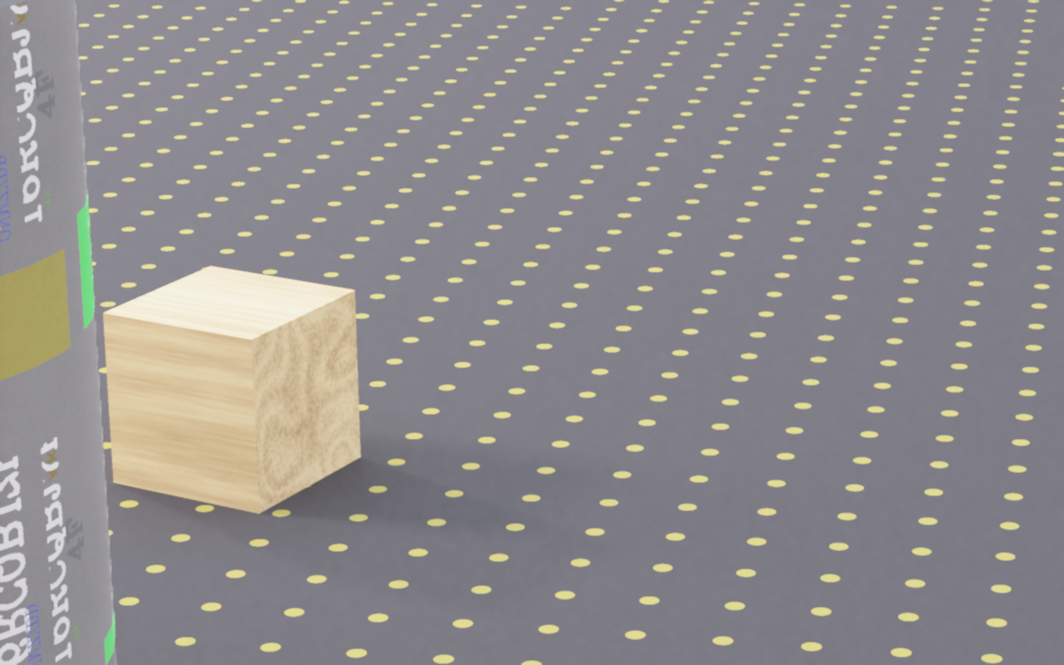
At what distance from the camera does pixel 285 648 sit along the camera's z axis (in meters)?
0.61

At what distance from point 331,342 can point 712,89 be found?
384mm

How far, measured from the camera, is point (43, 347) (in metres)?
0.47

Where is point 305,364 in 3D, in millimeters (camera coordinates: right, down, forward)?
(-51, 7, 688)

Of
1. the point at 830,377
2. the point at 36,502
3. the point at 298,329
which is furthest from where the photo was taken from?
the point at 830,377

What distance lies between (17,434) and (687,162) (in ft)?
1.68

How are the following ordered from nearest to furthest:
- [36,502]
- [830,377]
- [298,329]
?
[36,502] < [298,329] < [830,377]

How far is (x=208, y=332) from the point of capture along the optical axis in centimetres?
67.4

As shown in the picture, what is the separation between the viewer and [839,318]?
2.653 feet

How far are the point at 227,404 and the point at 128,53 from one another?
46.7 cm

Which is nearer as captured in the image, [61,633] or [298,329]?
[61,633]

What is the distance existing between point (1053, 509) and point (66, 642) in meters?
0.27

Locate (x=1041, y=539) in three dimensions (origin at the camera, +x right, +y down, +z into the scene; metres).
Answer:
(0.110, 0.045, 0.659)

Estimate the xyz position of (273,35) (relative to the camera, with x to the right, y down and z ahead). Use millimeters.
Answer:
(-97, -112, 1147)

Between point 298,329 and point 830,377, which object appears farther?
point 830,377

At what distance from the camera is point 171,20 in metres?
1.18

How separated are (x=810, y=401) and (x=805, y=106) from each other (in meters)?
0.30

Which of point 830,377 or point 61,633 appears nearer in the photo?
point 61,633

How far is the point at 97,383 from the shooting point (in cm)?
50.1

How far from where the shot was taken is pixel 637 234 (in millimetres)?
887

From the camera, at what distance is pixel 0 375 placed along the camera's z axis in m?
0.47

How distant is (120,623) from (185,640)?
0.02 m

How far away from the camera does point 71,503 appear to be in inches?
19.21
